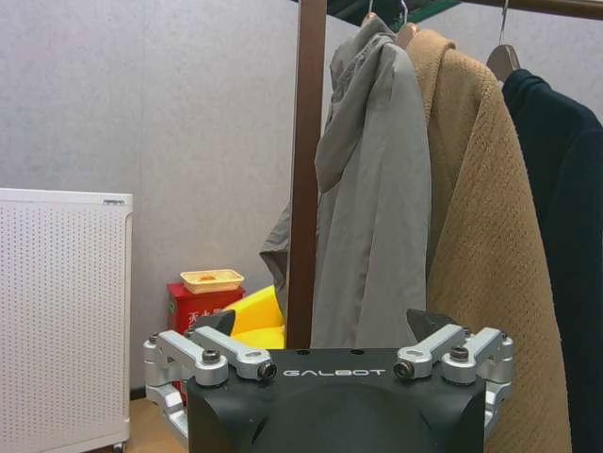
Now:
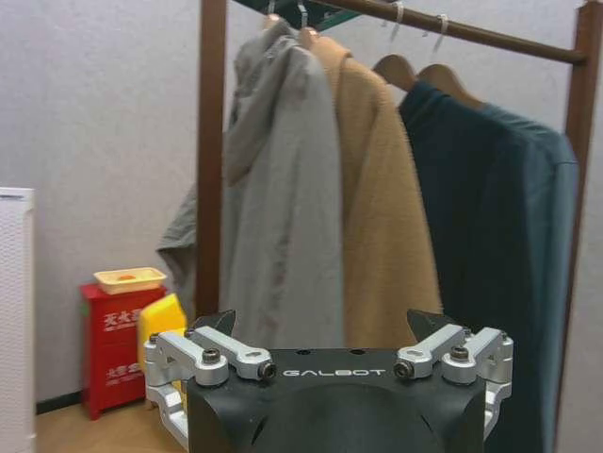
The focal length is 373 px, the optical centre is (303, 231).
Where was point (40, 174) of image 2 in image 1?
[136, 180]
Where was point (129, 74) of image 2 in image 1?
[215, 85]
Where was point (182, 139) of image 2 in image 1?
[261, 145]
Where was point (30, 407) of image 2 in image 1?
[126, 393]
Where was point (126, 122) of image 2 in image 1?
[211, 131]
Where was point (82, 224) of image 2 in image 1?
[170, 227]
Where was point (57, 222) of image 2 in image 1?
[150, 225]
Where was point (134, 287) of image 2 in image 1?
[215, 287]
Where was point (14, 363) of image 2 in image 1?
[114, 353]
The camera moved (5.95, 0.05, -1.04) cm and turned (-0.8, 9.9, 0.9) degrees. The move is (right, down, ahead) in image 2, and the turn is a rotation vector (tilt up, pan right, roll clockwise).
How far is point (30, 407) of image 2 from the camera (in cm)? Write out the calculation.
Same point in image 1: (126, 393)
Lens distortion: small
With the camera's turn undone = (126, 393) rotated by (0.8, -9.9, -0.9) degrees = (44, 407)
Disparity in x = 44 - 30 = 14 px
Pixels from centre = 44 - 303 = -259 px
Depth = (focal length × move right - pixels from centre × move ahead) / disparity = (373 × 5.95 - (-259) × (-1.04)) / 14 = (2219.35 - 269.36) / 14 = 1949.99 / 14 = 139.3 cm
